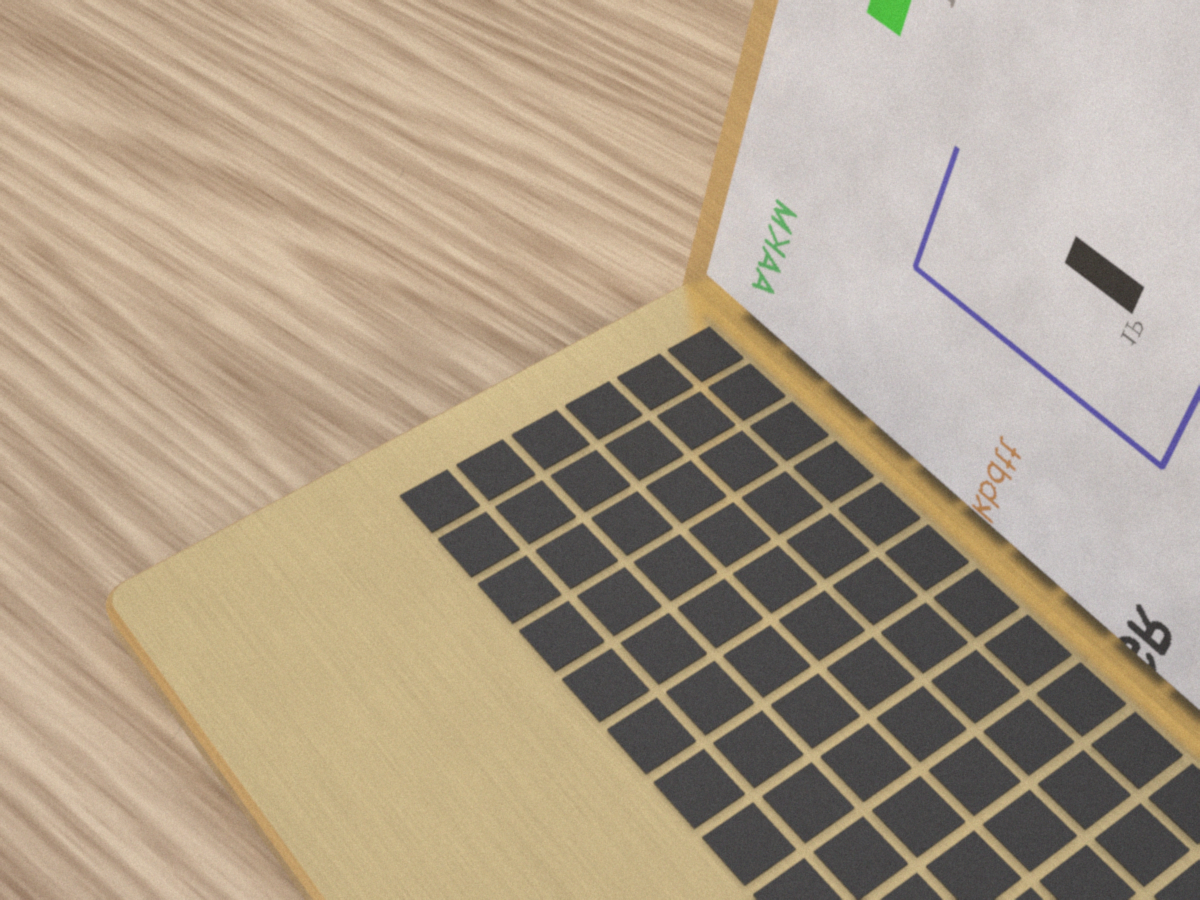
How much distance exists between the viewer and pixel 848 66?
0.50 m

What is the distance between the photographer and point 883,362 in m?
0.53

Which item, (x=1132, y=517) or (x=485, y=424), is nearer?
(x=1132, y=517)

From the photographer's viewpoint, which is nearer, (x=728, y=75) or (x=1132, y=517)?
(x=1132, y=517)

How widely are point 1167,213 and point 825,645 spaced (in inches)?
5.53

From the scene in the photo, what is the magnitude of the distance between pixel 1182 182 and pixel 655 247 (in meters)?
0.22

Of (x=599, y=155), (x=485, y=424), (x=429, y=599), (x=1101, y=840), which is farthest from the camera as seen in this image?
(x=599, y=155)

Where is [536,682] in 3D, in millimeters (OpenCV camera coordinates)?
(-16, 60, 489)

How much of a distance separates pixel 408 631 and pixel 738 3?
310 mm

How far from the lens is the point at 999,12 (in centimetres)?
45.7

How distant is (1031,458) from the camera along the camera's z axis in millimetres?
494

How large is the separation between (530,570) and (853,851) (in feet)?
0.38

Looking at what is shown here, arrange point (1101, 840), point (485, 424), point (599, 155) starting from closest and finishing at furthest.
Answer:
point (1101, 840), point (485, 424), point (599, 155)

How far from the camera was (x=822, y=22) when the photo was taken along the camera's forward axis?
1.656 feet

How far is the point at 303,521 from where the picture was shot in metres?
0.52

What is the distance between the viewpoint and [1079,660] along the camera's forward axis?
0.49 m

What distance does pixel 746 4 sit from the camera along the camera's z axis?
70.1cm

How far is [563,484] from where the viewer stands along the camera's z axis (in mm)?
531

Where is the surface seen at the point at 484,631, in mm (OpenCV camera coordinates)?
(-30, 48, 499)

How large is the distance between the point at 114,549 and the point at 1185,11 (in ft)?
1.02

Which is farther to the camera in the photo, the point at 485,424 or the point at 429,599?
the point at 485,424

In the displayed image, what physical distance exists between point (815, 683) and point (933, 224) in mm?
123

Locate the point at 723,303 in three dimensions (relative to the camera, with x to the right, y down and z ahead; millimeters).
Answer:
(37, -44, 575)
